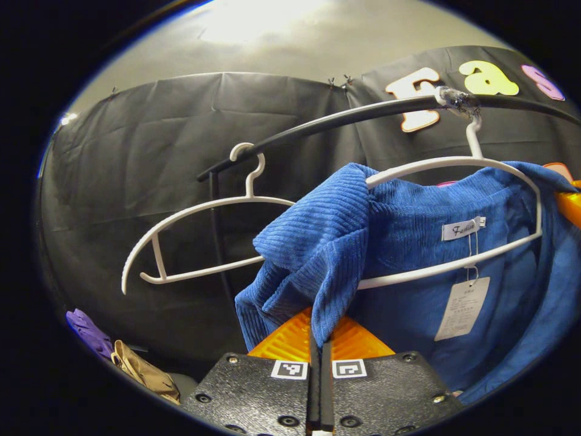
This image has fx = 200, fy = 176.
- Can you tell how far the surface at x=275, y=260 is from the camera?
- Approx. 10.8cm.
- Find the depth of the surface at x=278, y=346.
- Approx. 8.2cm.
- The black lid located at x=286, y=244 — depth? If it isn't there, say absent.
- absent
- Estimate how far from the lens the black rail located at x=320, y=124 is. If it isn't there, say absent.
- Approx. 17.2cm.
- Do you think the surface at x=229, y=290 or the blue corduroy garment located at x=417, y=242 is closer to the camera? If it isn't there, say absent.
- The blue corduroy garment located at x=417, y=242.
